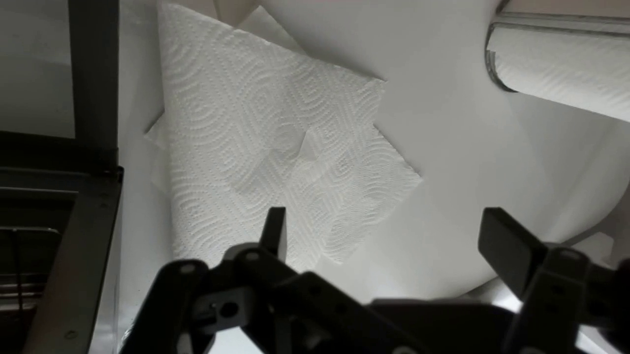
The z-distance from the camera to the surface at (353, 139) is 389 millimeters.
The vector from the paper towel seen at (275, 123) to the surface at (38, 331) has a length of 237 millimeters.
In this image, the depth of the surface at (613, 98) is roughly 302 millimeters.
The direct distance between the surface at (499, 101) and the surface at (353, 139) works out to 192 millimeters.
